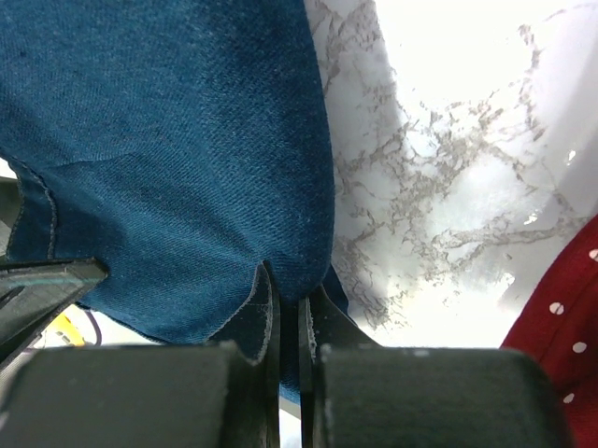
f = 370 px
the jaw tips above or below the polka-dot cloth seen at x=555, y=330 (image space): above
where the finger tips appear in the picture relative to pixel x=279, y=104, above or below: below
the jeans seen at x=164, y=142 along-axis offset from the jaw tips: 2.7 centimeters
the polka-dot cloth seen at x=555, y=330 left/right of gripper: right
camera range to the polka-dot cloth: 9.0 centimeters
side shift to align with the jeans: 4.5 centimeters to the left
